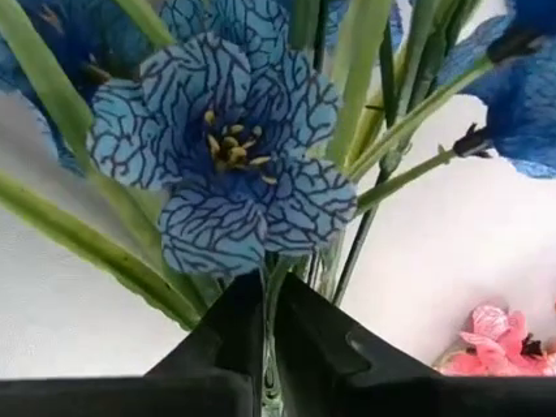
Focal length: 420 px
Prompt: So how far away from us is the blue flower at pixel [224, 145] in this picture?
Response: About 86 mm

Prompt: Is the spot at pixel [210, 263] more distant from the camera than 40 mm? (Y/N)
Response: Y

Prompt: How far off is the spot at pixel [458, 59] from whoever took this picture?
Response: About 111 mm

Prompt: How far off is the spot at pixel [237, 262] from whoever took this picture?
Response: About 82 mm

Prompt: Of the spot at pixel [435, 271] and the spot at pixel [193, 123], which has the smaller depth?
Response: The spot at pixel [193, 123]

